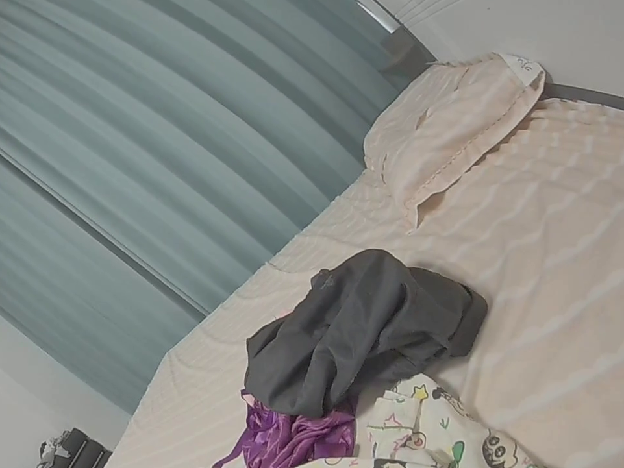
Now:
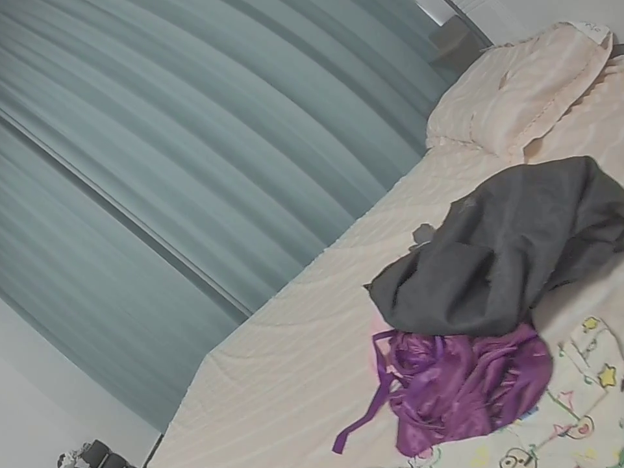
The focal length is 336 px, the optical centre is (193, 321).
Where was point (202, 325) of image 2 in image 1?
[164, 321]
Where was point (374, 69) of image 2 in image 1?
[321, 80]
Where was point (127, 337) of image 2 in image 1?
[97, 333]
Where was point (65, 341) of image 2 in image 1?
[41, 336]
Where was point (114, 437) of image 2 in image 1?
[91, 424]
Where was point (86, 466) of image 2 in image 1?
[65, 453]
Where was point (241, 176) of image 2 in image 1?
[191, 187]
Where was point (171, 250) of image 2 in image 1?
[130, 255]
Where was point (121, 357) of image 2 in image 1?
[94, 351]
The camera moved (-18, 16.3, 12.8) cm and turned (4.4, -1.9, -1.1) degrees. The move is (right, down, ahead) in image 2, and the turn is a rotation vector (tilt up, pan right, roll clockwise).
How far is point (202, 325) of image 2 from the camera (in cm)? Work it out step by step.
In image 1: (164, 321)
Lens distortion: small
Without the rotation = (164, 321) rotated by (-4.4, 1.9, 1.1) degrees = (175, 346)
Disparity in x = 175 - 202 = -27 px
Pixels from centre = 175 - 193 = -18 px
Depth = (focal length * move right - pixels from centre * move ahead) / disparity = (336 * (-18) - (-18) * 12.8) / (-27) = (-6048 - (-230.4)) / (-27) = -5817.6 / (-27) = 215.5 cm
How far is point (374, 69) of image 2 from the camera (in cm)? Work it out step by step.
In image 1: (321, 80)
Lens distortion: too large to triangulate
Estimated depth ~ 115.6 cm
